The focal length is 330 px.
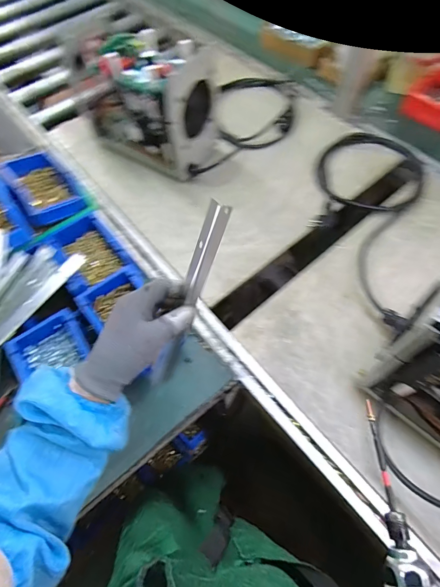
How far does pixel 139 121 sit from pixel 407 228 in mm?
615

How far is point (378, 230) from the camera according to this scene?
67.4 centimetres

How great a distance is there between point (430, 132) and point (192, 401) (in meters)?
0.848

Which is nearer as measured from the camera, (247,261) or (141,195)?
(247,261)

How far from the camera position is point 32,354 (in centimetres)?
52.2

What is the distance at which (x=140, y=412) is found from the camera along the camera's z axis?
0.513 m

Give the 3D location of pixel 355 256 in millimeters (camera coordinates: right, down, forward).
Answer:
(267, -74, 642)

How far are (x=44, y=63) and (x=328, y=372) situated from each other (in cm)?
142.6

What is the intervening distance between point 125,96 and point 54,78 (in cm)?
70.8

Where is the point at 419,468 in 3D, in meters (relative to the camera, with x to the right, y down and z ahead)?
(0.295, 0.259, 0.482)

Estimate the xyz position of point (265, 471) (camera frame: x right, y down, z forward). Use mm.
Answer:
(147, 578, 1058)

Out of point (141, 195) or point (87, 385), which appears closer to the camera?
point (87, 385)

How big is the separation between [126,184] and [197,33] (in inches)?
28.47

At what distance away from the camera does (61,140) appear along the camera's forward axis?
2.851 ft

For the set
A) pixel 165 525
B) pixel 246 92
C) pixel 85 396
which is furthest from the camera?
pixel 246 92

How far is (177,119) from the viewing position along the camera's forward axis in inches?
24.84

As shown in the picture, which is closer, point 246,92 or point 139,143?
point 139,143

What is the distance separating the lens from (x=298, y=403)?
1.746ft

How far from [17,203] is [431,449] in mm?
780

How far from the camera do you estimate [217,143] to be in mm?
806

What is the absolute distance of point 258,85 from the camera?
92.2 cm

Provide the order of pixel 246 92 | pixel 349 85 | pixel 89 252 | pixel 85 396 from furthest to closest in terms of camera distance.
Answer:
pixel 246 92 → pixel 349 85 → pixel 89 252 → pixel 85 396

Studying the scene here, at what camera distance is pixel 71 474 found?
29.3 cm
